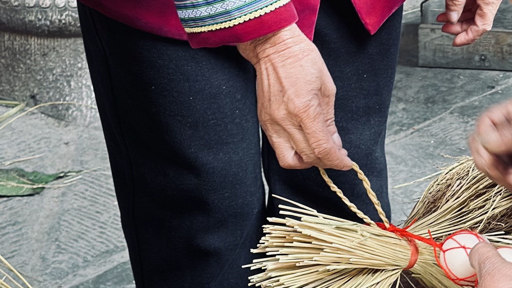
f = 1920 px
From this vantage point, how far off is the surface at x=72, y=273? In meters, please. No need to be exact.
3.41 m.
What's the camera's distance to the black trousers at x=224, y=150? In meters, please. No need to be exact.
2.38 m.
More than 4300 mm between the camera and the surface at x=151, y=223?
No.
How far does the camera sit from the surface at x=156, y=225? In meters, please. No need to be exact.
2.44 m.
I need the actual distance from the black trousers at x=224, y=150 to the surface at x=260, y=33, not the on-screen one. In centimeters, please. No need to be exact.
22 cm.
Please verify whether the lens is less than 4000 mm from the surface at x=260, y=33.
Yes.
